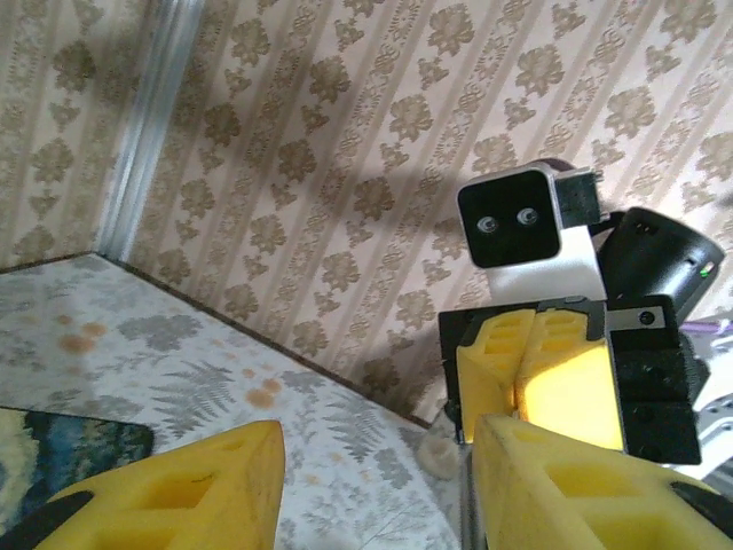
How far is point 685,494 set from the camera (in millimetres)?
60

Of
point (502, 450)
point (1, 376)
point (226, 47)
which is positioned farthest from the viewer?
point (226, 47)

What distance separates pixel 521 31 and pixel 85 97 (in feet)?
2.075

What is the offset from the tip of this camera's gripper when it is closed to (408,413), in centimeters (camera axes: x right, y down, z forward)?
(6.5, 20.9, 69.7)

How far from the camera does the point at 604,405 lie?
13.5cm

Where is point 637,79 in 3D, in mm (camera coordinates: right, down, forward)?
(372, -273, 615)

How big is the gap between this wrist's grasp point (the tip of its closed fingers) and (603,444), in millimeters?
80

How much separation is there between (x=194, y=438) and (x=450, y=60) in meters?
0.614

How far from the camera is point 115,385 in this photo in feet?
1.714

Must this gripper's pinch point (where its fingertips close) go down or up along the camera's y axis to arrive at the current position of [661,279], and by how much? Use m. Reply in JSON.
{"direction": "up", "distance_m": 0.033}

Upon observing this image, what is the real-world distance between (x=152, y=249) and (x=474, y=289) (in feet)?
1.912

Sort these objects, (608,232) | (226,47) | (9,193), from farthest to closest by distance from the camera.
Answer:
1. (226,47)
2. (9,193)
3. (608,232)

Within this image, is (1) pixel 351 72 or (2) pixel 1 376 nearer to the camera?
(2) pixel 1 376

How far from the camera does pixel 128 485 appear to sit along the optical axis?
66mm

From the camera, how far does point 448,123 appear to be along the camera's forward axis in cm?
67.6

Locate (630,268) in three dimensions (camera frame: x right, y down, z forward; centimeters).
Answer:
(14.5, -0.4, 24.7)

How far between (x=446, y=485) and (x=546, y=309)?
518 millimetres

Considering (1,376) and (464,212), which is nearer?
(464,212)

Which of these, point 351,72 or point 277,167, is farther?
point 277,167

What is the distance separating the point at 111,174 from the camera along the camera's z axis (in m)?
0.753

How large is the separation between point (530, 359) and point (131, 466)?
11.3 cm

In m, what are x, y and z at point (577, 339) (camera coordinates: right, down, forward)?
(0.069, 0.021, 0.148)

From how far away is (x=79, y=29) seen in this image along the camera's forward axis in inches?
22.83

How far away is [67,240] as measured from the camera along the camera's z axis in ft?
2.377

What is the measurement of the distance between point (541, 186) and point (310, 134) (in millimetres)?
584

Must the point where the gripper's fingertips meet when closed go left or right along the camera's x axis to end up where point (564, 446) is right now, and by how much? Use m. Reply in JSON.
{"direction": "right", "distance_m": 0.031}

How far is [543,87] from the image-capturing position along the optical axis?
64.0 centimetres
